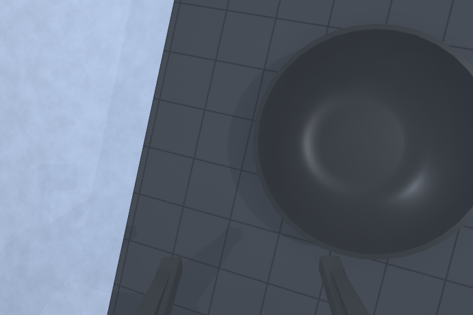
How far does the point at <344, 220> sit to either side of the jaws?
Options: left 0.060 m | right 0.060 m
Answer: right 0.060 m
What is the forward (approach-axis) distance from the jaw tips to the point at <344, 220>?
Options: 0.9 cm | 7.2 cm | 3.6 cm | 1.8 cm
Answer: 7.2 cm
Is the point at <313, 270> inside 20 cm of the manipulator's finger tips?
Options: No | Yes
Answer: Yes
